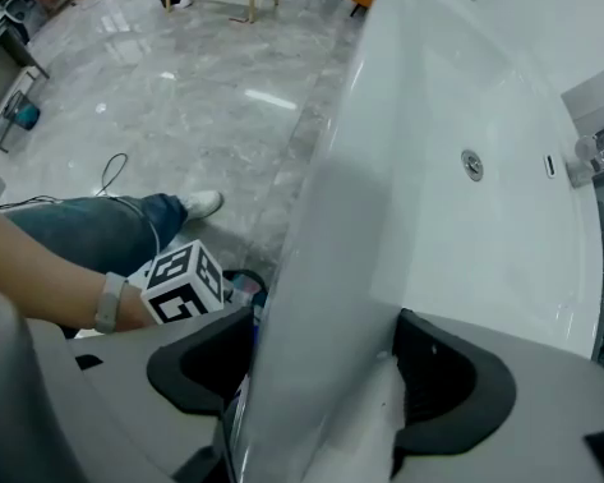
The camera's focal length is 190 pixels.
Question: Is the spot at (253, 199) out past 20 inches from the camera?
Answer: yes

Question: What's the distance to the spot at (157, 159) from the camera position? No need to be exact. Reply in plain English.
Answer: The spot at (157, 159) lies at roughly 31 inches from the camera.

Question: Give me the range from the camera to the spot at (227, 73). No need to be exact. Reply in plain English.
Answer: The range from the camera to the spot at (227, 73) is 33 inches.

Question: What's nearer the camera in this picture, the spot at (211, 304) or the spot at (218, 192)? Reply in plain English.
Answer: Looking at the spot at (211, 304) and the spot at (218, 192), the camera sits closer to the spot at (211, 304).

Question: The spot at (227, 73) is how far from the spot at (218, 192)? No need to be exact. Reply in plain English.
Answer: The spot at (227, 73) lies at a distance from the spot at (218, 192) of about 29 inches.

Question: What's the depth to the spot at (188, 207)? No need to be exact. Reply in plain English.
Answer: The camera is separated from the spot at (188, 207) by 29 inches.

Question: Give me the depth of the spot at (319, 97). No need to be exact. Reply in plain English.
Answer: The picture puts the spot at (319, 97) at a depth of 35 inches.

